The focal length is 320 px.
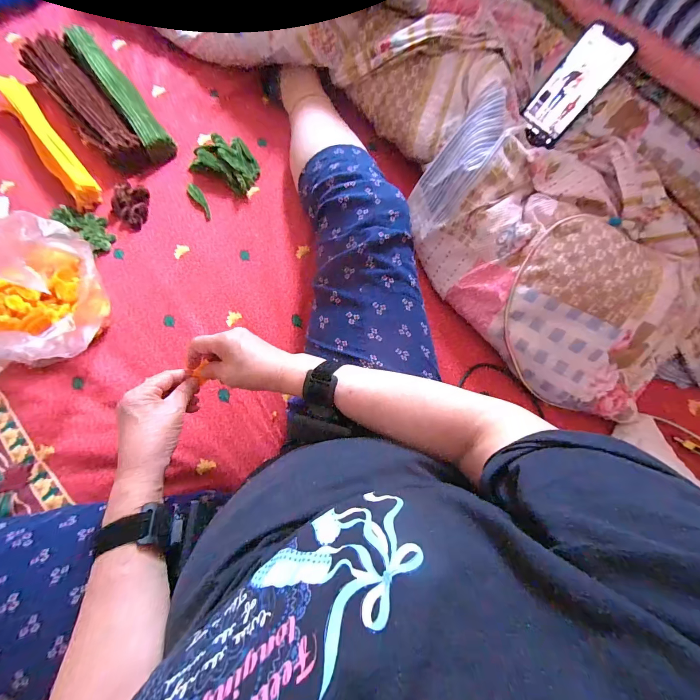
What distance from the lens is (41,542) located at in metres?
0.389

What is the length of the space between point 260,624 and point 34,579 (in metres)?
0.378

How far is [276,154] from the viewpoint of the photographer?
1.893 feet

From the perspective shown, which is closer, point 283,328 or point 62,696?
point 62,696

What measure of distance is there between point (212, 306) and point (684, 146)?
2.279 ft

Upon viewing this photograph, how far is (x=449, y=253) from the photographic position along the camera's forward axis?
1.596 feet

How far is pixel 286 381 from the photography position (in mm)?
343

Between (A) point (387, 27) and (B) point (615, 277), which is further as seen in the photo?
(A) point (387, 27)

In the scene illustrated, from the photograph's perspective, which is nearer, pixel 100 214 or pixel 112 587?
pixel 112 587

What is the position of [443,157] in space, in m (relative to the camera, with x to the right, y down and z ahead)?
(0.140, -0.288, 0.480)

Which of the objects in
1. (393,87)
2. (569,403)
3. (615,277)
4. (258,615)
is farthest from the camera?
(393,87)

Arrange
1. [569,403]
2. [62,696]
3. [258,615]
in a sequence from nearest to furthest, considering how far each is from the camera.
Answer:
[258,615]
[62,696]
[569,403]

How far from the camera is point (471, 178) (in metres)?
0.434

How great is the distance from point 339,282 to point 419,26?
15.94 inches

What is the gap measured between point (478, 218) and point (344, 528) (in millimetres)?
422

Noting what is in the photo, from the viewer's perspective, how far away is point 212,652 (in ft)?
0.570

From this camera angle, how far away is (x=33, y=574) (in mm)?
364

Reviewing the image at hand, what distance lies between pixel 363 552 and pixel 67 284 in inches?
22.14

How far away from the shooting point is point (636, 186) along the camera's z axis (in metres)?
0.428

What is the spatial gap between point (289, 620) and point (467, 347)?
43.4 centimetres

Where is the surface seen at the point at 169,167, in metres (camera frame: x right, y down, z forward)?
(-0.320, -0.324, 0.569)

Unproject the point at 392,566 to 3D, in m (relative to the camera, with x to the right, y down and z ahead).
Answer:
(0.022, 0.112, 0.167)

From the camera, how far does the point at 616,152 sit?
0.440m
